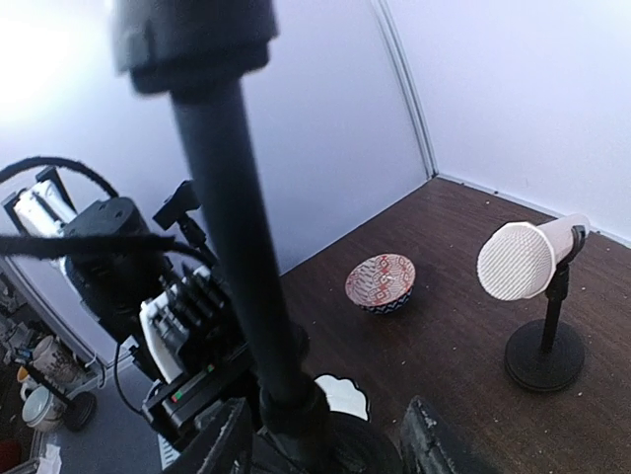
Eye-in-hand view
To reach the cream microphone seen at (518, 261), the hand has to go right.
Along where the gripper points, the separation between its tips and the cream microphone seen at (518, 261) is 8.8 cm.
